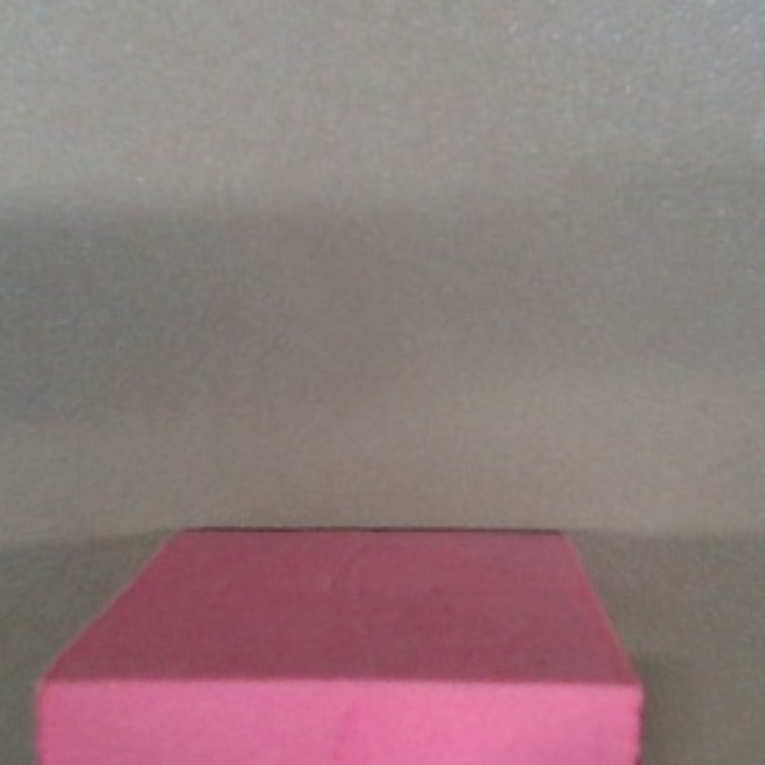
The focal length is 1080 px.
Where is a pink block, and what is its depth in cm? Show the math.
Pixel: (347, 691)
Endpoints: (41, 704), (639, 688)
Apparent size = √((639 - 41)² + (704 - 688)²) = 598 px
True size ≈ 6.0 cm
Depth = focal length · true size / apparent size = 1080 · 6.0 / 598 = 10.8 cm
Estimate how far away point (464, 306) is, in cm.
15.7
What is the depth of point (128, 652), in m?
0.114
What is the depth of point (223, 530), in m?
0.162
